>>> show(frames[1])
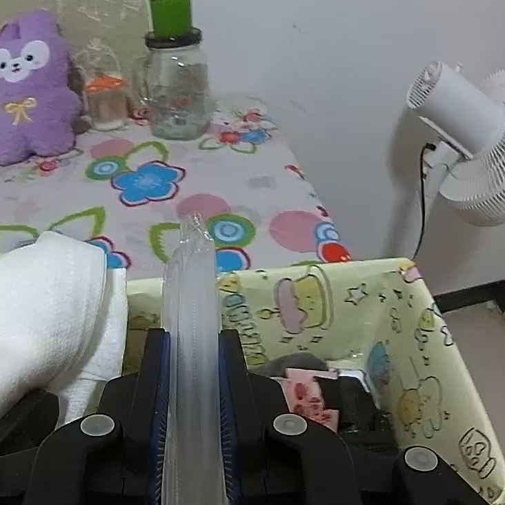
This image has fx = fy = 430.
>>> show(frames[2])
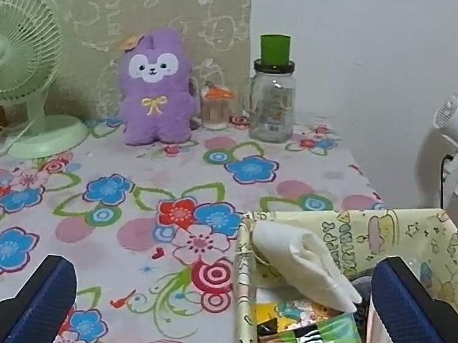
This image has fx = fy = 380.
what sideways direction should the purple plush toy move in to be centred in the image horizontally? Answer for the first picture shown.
Right
